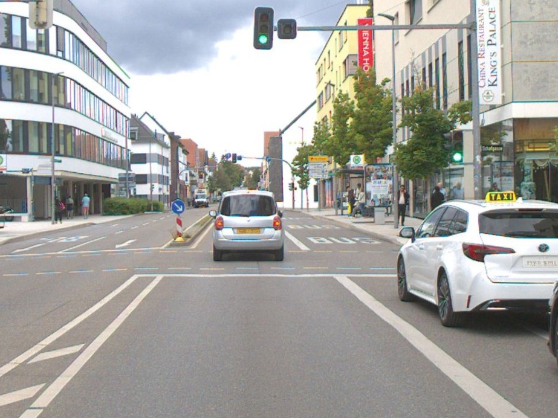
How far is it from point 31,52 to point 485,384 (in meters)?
69.1

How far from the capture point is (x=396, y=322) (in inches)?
460

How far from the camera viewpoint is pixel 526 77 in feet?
103

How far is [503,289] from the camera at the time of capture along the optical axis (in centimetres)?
1062

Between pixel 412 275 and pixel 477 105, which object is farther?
pixel 477 105

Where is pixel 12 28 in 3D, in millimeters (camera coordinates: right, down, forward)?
(-19518, -12603, 71040)

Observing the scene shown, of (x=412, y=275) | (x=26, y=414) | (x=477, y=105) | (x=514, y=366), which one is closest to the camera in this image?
(x=26, y=414)

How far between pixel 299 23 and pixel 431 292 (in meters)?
13.9

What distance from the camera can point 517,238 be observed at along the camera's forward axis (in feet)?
35.1

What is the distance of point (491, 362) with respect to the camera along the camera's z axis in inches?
357

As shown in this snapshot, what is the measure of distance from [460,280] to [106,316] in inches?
175

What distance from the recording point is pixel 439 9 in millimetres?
42801

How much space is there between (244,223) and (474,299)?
11.2 metres

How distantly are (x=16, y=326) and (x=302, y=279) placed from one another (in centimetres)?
724

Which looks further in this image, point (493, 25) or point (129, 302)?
point (493, 25)

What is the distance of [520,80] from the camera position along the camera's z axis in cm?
3132

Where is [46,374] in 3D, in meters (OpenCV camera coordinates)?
(-1.95, 1.33, 8.19)

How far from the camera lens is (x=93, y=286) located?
54.3ft

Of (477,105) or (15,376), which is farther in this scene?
(477,105)

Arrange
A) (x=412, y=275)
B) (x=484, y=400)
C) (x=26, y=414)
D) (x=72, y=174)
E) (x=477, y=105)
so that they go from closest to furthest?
(x=26, y=414), (x=484, y=400), (x=412, y=275), (x=477, y=105), (x=72, y=174)

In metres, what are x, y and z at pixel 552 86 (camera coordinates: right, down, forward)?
(8.80, -3.74, 31.40)

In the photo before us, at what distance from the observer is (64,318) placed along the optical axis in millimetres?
12116

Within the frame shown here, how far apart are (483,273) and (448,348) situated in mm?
1215
